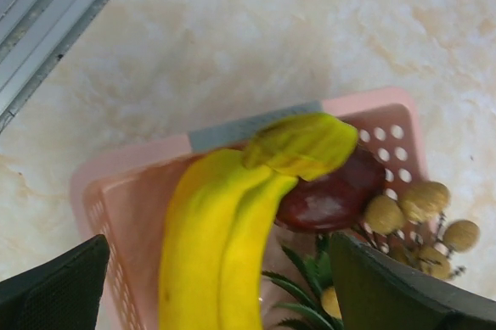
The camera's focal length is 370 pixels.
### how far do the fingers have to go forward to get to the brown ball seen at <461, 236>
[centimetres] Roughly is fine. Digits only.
5

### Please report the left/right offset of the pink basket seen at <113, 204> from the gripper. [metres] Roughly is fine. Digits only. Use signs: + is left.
+0.08

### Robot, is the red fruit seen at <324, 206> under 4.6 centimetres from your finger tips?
Nope.

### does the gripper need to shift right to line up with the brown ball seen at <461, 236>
Yep.

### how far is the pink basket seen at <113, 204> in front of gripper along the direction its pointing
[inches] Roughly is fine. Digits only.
3

